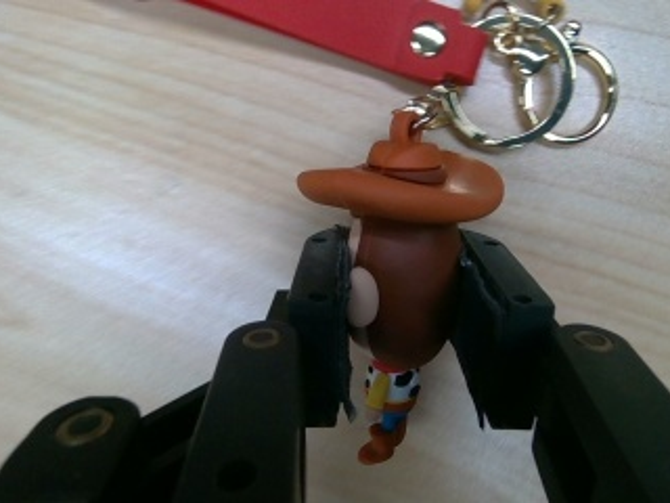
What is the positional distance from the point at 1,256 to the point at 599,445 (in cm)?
13.7

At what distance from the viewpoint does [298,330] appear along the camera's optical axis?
75mm

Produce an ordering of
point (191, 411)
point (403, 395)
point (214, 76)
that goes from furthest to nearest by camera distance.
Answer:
point (214, 76) → point (403, 395) → point (191, 411)

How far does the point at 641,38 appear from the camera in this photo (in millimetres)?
104

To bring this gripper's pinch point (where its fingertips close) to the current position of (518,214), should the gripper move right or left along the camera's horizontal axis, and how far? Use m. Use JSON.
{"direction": "right", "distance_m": 0.030}

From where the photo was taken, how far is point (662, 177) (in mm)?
108

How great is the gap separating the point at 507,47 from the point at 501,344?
0.073 metres

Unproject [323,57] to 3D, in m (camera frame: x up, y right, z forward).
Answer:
(0.047, -0.003, 0.110)

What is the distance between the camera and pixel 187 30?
0.111m

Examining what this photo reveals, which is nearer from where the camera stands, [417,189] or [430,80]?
[417,189]

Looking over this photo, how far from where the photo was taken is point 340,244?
9.0 centimetres

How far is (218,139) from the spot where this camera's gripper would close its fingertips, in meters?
0.056

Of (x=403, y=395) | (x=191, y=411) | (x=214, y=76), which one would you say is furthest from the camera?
(x=214, y=76)

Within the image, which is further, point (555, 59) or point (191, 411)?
point (555, 59)

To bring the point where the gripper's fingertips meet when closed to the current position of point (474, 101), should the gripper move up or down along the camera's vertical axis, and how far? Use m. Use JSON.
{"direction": "up", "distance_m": 0.043}

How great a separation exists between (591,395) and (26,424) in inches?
5.42

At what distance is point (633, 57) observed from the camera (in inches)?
4.12

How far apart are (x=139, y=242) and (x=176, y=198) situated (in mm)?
15

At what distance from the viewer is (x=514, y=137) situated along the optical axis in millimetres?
106

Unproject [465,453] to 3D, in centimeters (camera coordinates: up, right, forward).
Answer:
(-5.4, 3.5, 12.0)

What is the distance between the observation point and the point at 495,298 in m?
0.076

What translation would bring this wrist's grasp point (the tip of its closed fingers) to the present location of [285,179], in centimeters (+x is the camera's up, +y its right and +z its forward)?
(2.4, -2.8, 0.2)

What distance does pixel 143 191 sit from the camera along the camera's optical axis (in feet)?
0.383

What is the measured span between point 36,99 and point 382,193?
0.094 m

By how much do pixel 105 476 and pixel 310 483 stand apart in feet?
0.273

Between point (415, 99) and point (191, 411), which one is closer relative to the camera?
point (191, 411)

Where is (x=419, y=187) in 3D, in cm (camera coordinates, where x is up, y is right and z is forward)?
(1.1, 1.5, 7.7)
